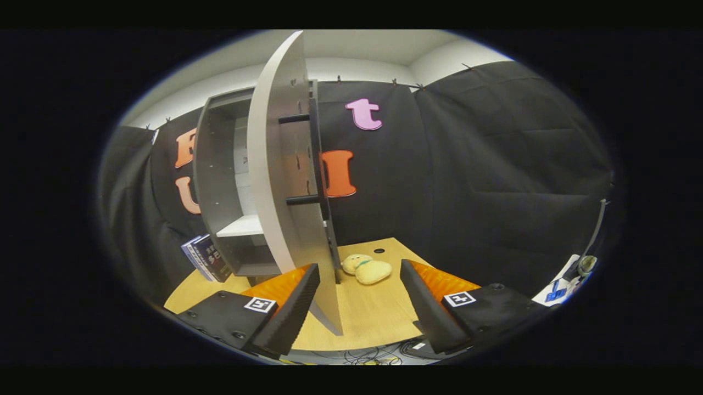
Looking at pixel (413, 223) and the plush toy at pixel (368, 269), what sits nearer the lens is the plush toy at pixel (368, 269).
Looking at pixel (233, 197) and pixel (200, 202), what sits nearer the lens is pixel (200, 202).
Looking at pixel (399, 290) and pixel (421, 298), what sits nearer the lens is pixel (421, 298).
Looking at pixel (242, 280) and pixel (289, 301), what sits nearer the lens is pixel (289, 301).
